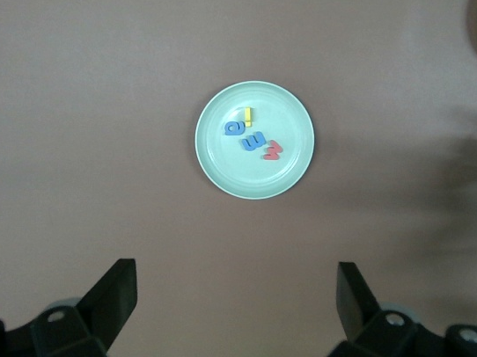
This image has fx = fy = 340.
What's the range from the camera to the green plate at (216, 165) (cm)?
Approximately 59.3 cm.
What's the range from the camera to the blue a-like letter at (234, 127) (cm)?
Approximately 58.5 cm.
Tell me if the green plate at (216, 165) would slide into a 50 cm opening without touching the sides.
Yes
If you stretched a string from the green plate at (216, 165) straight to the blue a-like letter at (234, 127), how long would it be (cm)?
My estimate is 7.5 cm.
